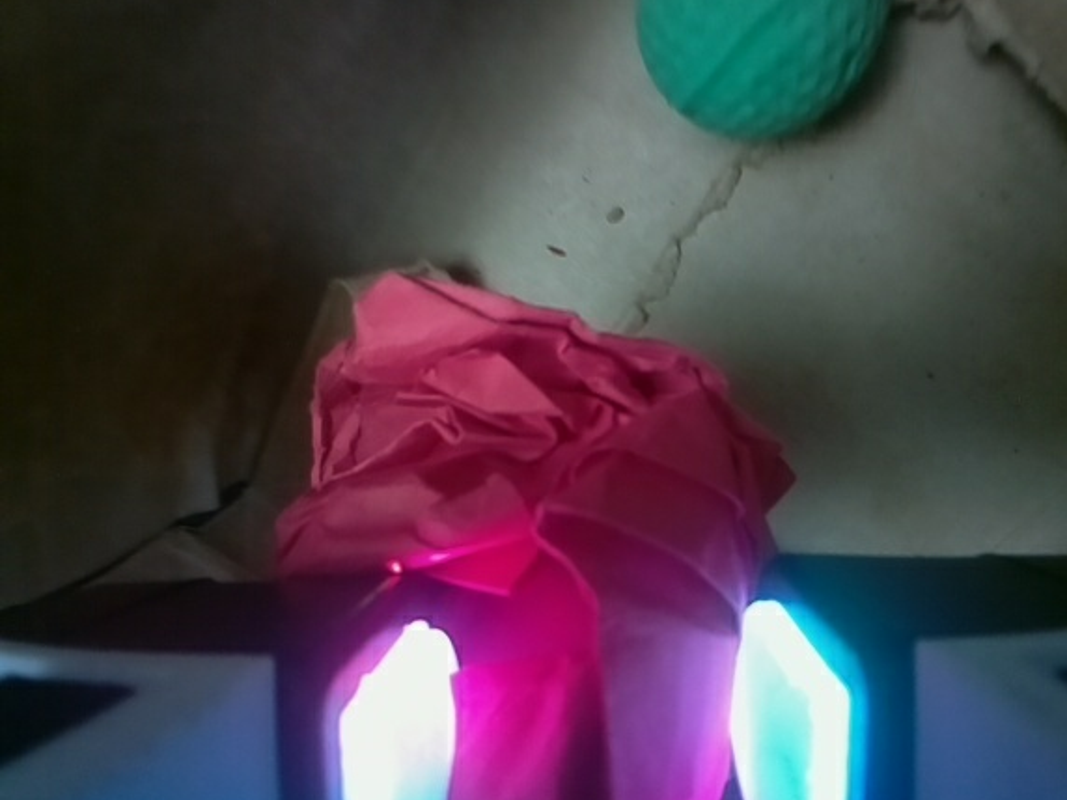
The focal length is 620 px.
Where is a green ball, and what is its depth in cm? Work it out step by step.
Position in the image: (760, 36)
Endpoints: (638, 41), (879, 41)
Size in the image = 879 − 638 = 241 px
Actual size ≈ 3.8 cm
Distance = focal length × actual size / size in the image = 620 × 3.8 / 241 = 9.8 cm
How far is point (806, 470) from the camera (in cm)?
13.2
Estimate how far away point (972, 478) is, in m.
0.121
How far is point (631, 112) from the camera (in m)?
0.123
